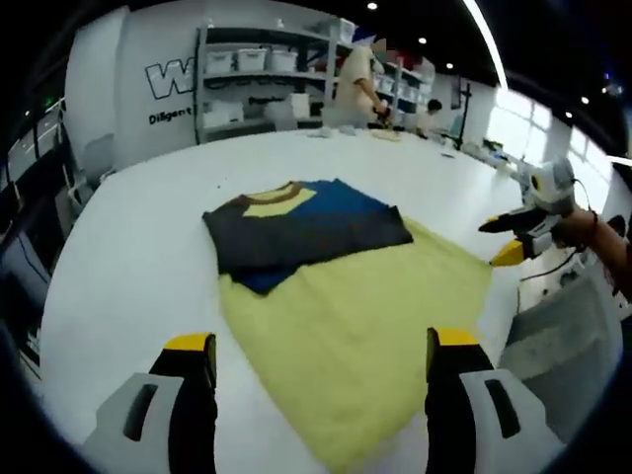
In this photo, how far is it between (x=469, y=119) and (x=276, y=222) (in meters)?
6.136

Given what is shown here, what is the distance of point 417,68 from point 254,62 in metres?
4.071

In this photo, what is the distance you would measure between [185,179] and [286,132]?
0.697 metres

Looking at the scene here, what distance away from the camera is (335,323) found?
0.201 meters

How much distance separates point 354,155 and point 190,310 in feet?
2.315

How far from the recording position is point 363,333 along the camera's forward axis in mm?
194

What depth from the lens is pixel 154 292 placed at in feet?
0.649

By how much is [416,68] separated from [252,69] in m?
4.096

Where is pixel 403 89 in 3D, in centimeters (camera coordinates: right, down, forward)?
(153.1, -271.2, 295.0)

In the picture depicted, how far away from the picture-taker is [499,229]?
26.7 centimetres

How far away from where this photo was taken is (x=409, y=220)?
0.366m

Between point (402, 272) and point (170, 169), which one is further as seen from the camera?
point (170, 169)

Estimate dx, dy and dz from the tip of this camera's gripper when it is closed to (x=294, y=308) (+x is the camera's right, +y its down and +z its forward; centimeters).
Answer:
(-2.4, 2.6, 8.7)

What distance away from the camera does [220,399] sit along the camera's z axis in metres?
0.124

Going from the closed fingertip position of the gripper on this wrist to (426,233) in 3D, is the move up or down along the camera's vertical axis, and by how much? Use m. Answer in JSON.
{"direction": "up", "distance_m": 0.056}

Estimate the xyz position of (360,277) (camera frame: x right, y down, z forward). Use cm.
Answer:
(5.0, 5.2, 25.4)

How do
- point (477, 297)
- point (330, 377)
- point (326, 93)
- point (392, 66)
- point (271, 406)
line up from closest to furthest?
point (271, 406) → point (330, 377) → point (477, 297) → point (326, 93) → point (392, 66)

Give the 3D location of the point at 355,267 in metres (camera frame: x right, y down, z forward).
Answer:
(0.046, 0.040, 0.269)

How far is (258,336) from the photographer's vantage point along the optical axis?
180mm

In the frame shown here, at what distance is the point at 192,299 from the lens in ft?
0.667

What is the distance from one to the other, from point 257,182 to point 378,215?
0.286 metres

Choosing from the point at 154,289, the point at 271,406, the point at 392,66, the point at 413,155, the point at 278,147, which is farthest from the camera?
the point at 392,66

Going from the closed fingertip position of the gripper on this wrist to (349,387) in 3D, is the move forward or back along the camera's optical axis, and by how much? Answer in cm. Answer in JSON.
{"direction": "forward", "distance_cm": 2.3}

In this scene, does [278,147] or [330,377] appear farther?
[278,147]

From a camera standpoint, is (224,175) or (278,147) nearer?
(224,175)

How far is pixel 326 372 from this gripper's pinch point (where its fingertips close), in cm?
7.9

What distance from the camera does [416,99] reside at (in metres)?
3.216
